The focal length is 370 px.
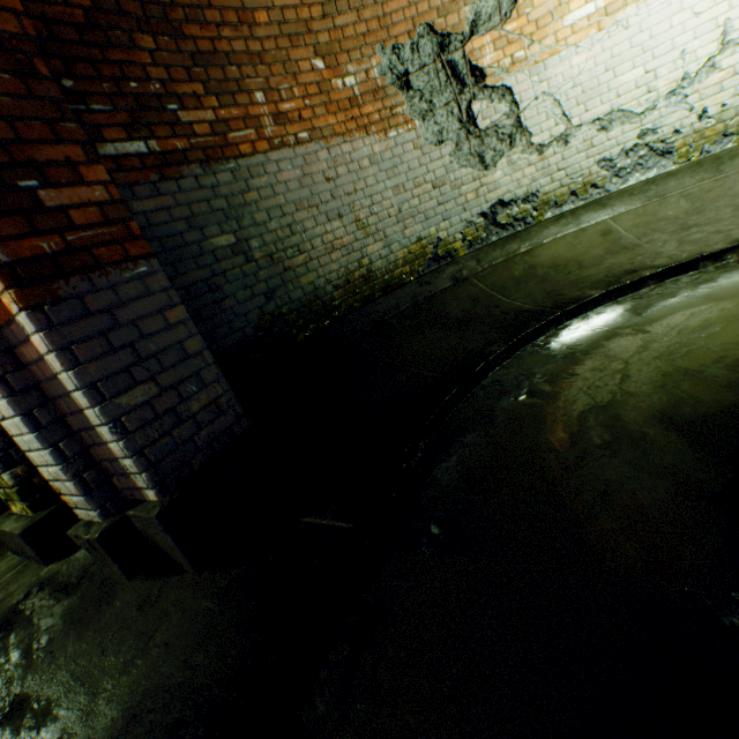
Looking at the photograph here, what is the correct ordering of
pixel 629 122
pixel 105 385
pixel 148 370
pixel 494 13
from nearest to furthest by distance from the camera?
pixel 105 385 → pixel 148 370 → pixel 494 13 → pixel 629 122

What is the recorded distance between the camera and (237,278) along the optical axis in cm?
312

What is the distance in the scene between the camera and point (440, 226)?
14.4 ft

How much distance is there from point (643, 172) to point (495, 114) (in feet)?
5.93

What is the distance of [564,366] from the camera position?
2629 mm

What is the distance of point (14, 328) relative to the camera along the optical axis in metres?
1.62

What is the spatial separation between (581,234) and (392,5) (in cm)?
309

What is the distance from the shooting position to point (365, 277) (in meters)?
4.06

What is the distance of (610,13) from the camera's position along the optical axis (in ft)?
12.2

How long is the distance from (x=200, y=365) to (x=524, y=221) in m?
4.16

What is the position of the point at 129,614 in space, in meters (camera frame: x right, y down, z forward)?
(-1.08, 1.11, 1.67)

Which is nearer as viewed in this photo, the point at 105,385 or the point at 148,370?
the point at 105,385

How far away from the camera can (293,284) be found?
3537mm

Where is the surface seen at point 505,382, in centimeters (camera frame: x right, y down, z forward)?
(101, 10, 275)

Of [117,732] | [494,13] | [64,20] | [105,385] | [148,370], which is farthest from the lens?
[494,13]

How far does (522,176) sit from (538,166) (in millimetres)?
201

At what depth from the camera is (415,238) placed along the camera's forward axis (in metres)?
4.30

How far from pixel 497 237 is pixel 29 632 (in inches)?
200

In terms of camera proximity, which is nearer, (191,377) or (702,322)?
(191,377)

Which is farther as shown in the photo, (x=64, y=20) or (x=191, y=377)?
(x=64, y=20)

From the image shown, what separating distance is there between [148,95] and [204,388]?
2265 millimetres

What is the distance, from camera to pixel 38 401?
5.63 ft

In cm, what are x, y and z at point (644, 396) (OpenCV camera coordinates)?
(149, 15, 201)
